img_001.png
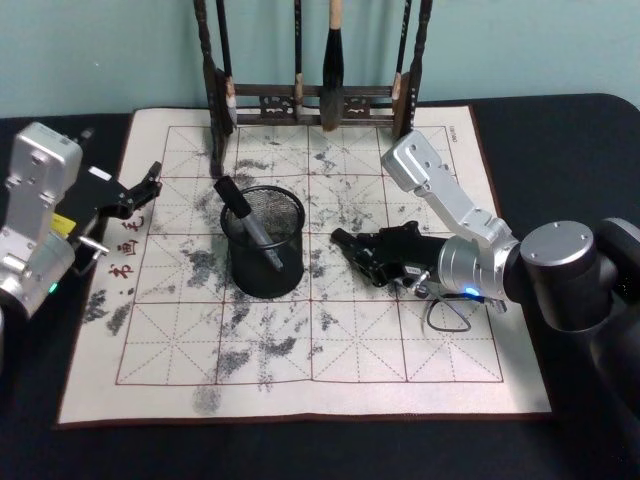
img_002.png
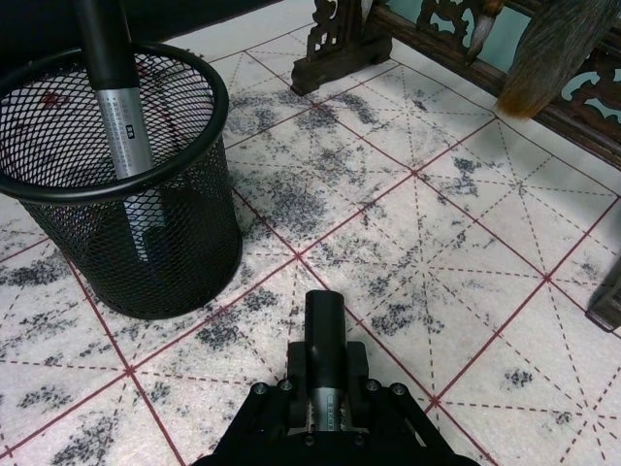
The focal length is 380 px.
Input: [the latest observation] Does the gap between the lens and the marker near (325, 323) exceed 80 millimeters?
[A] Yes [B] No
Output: [A]
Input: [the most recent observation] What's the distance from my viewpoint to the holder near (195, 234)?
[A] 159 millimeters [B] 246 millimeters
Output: [A]
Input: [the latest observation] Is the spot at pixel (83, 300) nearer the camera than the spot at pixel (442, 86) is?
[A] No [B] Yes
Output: [B]
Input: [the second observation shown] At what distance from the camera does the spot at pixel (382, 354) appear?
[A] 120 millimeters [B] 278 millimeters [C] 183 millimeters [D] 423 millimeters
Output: [C]
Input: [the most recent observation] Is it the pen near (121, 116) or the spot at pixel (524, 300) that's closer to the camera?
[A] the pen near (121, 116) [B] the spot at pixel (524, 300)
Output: [A]
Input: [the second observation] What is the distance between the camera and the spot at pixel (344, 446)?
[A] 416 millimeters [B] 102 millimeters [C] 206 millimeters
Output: [B]
